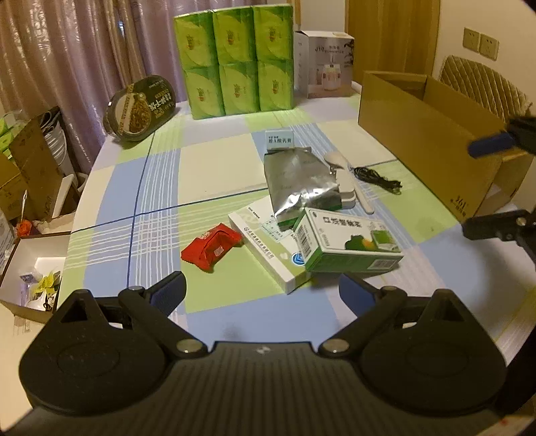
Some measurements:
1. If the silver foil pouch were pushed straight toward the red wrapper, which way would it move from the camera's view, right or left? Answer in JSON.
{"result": "left"}
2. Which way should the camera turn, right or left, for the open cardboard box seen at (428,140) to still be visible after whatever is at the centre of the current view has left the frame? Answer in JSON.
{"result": "right"}
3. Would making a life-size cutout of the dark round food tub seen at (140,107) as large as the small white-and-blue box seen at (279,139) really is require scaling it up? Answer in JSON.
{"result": "no"}
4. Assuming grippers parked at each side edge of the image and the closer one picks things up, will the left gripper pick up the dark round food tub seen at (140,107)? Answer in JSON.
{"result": "yes"}
